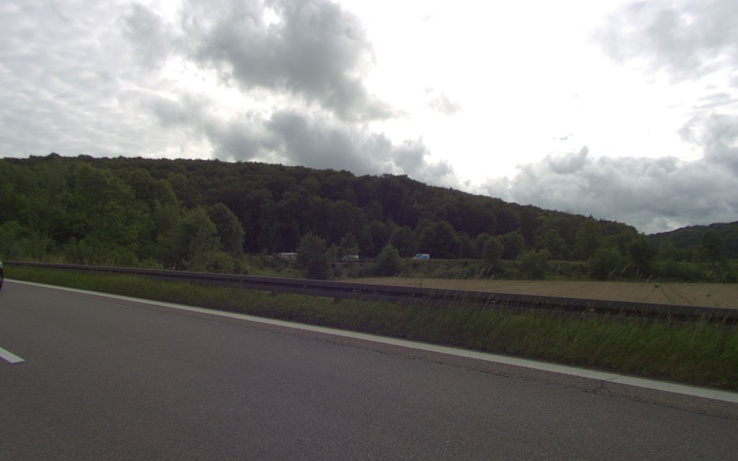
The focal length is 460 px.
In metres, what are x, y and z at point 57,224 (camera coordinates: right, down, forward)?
(-53.68, -0.99, 77.15)

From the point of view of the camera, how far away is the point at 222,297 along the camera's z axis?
1022 centimetres

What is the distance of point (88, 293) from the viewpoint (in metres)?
13.4

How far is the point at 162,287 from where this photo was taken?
12.0 metres

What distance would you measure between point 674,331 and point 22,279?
22.5 metres

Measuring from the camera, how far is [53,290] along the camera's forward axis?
14617 millimetres

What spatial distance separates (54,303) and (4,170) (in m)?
77.7

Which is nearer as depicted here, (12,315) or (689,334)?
(689,334)

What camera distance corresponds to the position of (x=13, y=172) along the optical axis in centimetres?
7080

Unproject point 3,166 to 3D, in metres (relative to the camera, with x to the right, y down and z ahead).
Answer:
(-56.60, -9.63, 69.14)

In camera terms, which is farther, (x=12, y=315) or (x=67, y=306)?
(x=67, y=306)

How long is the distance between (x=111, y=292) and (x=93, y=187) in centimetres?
6700

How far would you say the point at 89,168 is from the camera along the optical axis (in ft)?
232

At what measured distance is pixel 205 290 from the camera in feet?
36.1

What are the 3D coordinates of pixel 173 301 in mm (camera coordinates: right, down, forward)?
(-4883, 1714, 11266)

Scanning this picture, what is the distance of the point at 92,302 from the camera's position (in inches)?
443

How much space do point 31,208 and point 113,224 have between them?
1501cm

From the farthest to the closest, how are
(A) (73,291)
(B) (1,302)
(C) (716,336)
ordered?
(A) (73,291) > (B) (1,302) > (C) (716,336)

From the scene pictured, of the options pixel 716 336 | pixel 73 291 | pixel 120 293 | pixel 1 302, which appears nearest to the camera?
pixel 716 336

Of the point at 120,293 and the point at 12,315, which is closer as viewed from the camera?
the point at 12,315

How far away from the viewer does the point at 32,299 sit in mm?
11816

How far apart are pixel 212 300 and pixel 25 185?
8148 centimetres

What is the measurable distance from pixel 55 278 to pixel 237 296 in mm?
11057
